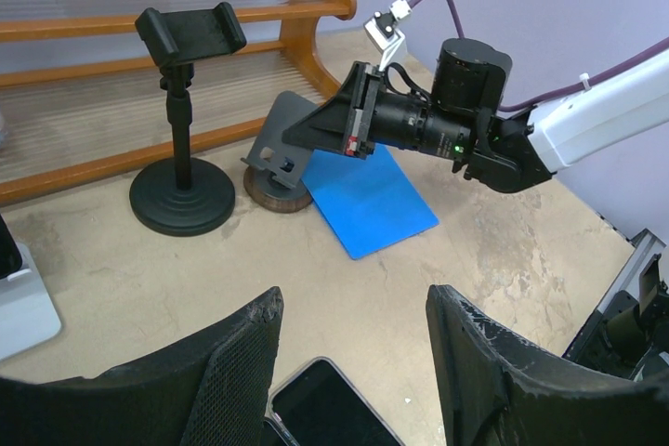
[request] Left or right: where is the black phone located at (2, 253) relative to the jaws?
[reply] Left
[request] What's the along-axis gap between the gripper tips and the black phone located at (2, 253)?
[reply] About 11.2cm
